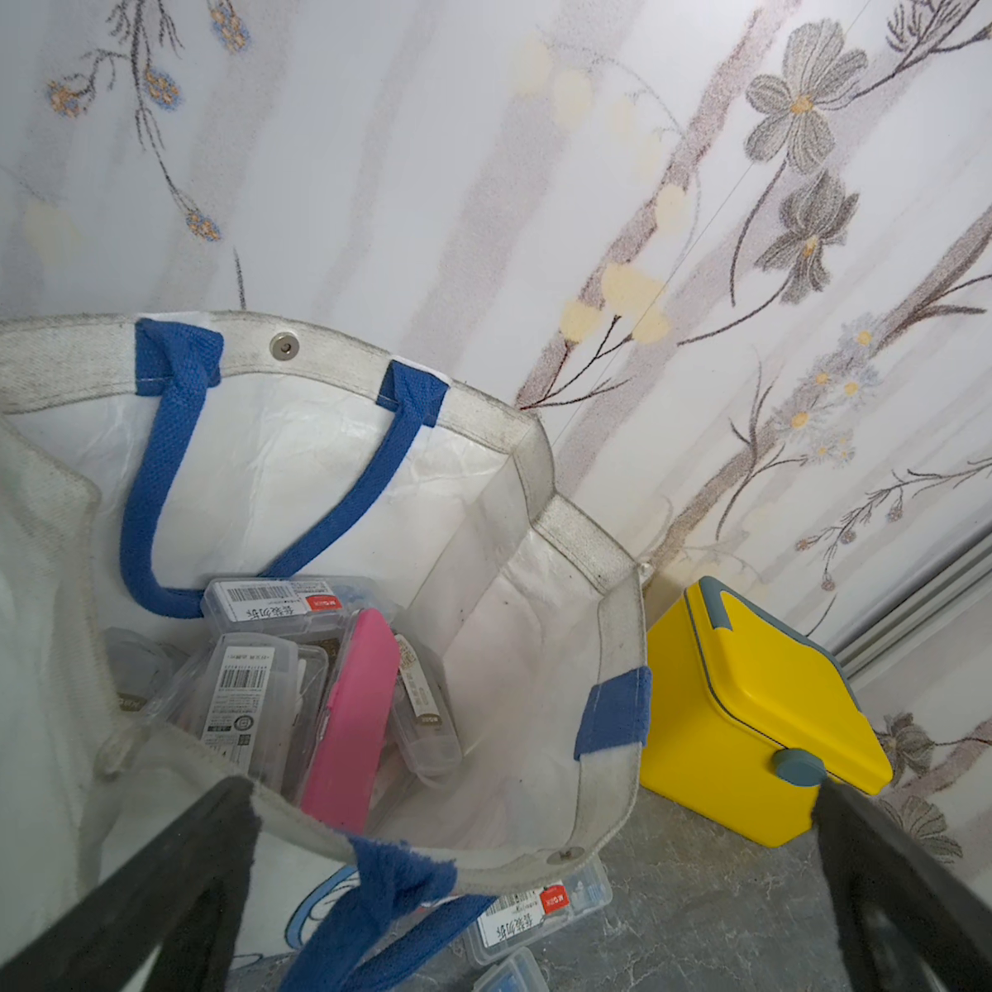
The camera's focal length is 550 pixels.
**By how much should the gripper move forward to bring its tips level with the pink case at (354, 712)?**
I'd say 6.5 inches.

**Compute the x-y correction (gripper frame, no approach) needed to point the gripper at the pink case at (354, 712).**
The gripper should go 4.0 inches to the left and 6.3 inches down.

